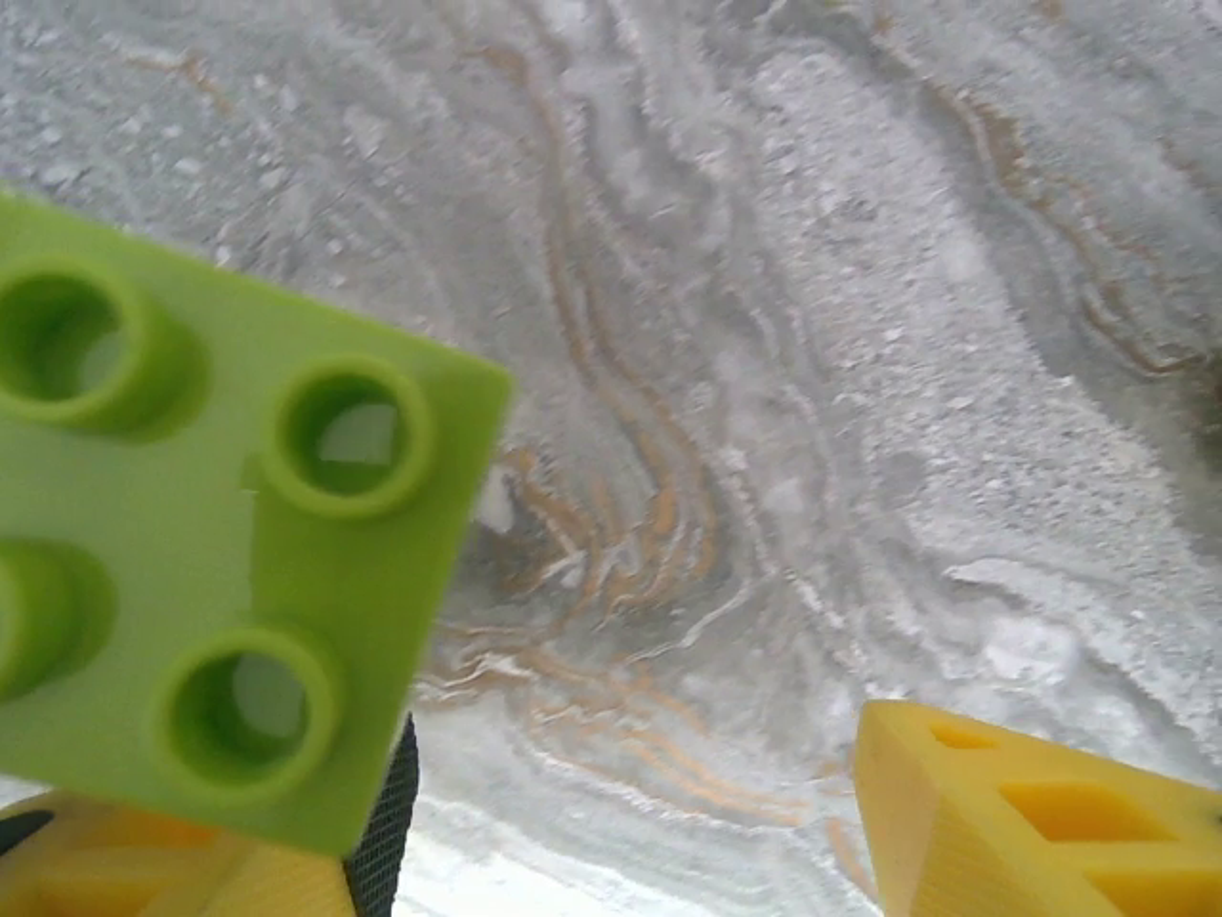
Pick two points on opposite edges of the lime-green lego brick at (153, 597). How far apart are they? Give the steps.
Actual size: about 3.4 cm
Edges: (87, 794), (259, 284)
Size in pixels = sqrt((259 - 87)^2 + (794 - 284)^2) = 538 px
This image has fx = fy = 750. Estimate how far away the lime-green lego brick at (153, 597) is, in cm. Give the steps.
Distance = focal length * actual size / size in pixels = 750 * 3.4 / 538 = 4.7 cm
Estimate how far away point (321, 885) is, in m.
0.068
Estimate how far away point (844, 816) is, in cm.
15.9
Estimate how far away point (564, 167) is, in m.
0.161
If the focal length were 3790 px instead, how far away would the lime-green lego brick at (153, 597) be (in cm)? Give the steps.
Distance = focal length * actual size / size in pixels = 3790 * 3.4 / 538 = 24.0 cm
